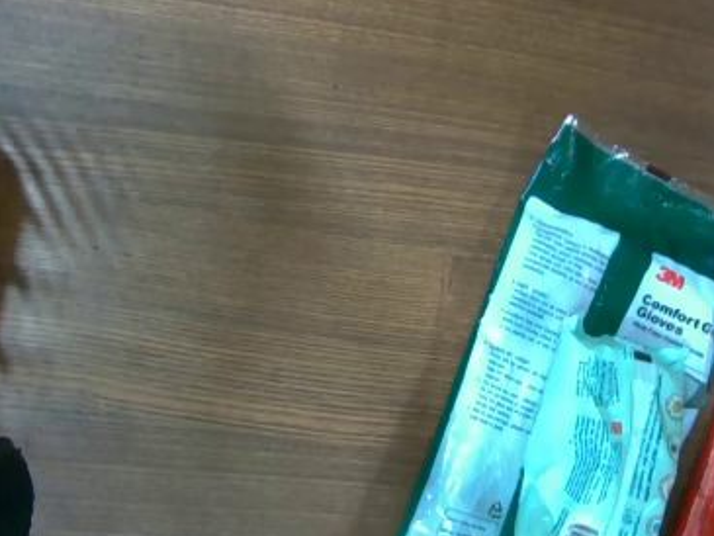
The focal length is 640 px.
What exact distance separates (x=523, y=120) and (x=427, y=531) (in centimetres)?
21.2

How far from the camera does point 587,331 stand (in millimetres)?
316

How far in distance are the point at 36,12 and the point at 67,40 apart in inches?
0.78

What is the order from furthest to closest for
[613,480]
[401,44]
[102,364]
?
[401,44]
[102,364]
[613,480]

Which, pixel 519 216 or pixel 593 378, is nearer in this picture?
pixel 593 378

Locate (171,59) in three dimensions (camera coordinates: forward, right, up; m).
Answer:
(0.317, -0.092, 0.104)

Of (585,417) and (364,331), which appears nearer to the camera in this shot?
(585,417)

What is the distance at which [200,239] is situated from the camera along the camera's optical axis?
314 mm

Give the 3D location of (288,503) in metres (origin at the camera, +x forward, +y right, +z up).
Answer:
(0.312, -0.032, -0.114)

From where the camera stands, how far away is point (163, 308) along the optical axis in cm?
31.1

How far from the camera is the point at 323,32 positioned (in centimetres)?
32.6

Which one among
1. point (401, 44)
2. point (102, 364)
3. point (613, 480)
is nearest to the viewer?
point (613, 480)

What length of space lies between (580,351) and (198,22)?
24.7 cm

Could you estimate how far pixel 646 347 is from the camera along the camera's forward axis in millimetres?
316

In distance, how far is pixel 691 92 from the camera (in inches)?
13.52

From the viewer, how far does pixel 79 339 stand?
12.07 inches

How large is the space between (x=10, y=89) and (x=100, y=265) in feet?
0.312

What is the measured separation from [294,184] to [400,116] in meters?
0.065

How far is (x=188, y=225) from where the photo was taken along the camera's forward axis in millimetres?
314

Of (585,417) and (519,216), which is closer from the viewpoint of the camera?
(585,417)

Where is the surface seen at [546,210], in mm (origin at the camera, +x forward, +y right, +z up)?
(317, 97, 29)

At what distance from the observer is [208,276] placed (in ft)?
1.029

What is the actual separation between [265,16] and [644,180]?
0.214 metres
